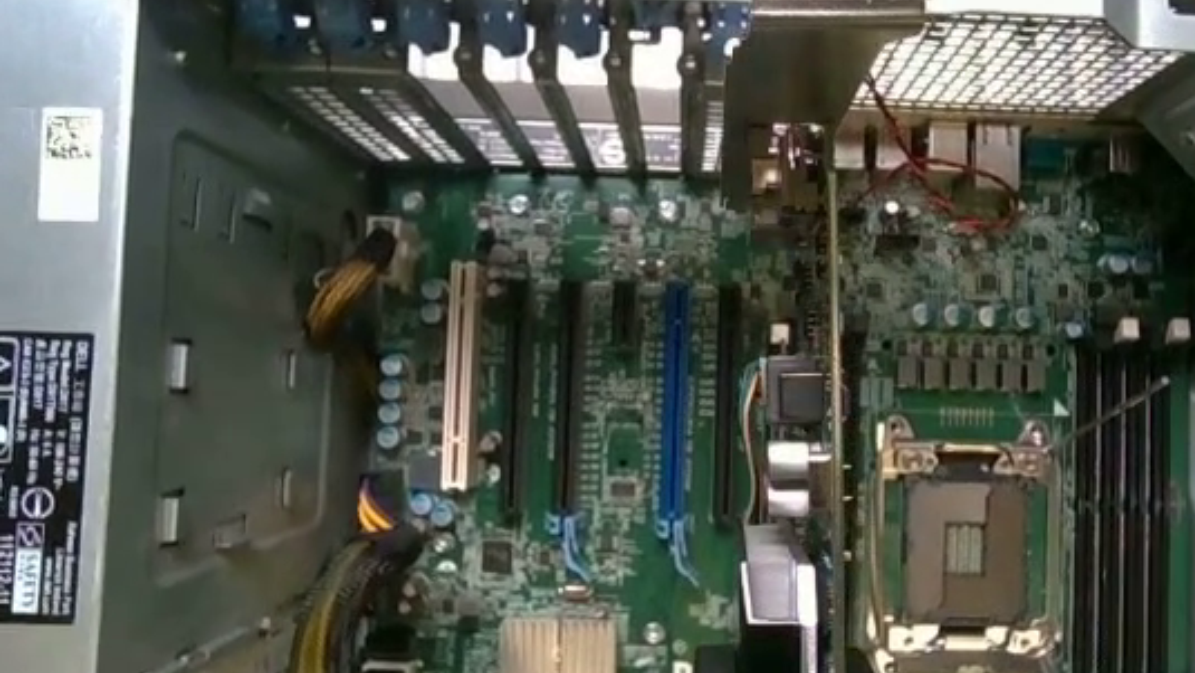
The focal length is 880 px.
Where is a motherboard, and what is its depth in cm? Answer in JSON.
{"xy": [584, 329], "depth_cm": 34.5}
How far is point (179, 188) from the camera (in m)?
0.218
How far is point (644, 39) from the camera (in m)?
0.240
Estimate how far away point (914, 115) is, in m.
0.321
